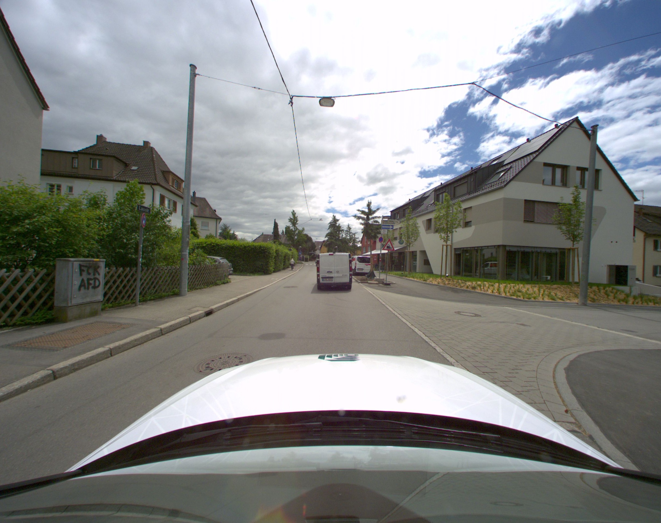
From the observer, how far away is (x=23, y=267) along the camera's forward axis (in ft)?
16.7

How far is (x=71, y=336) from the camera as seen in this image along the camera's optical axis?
4.49m

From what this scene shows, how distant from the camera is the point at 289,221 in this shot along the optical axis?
64.3 metres

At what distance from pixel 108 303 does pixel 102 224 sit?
241 centimetres

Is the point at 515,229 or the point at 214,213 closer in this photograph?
the point at 515,229

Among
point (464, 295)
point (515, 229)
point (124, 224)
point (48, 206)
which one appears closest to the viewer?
point (48, 206)

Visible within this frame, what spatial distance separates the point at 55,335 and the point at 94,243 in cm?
290

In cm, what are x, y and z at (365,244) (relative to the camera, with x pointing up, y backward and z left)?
(375, -5924, -733)

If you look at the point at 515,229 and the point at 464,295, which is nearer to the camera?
the point at 464,295

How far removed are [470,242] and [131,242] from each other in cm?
2290

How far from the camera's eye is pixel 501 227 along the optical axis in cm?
1844

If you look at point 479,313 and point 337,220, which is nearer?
point 479,313

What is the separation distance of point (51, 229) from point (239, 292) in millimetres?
6251

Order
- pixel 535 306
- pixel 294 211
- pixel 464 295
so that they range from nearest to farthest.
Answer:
pixel 535 306 → pixel 464 295 → pixel 294 211

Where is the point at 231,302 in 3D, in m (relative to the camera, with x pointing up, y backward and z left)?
(-1.53, -9.07, 3.80)

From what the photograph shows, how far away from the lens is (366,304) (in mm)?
8620

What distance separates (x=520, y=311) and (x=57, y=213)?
14423 millimetres

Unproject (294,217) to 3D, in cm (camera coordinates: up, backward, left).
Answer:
(1101, -6487, 1055)

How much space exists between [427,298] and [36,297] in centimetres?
1209

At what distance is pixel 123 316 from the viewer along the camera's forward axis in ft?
19.6

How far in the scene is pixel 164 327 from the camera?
18.1 ft

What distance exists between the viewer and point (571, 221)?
15.8m

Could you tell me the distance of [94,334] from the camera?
464 cm
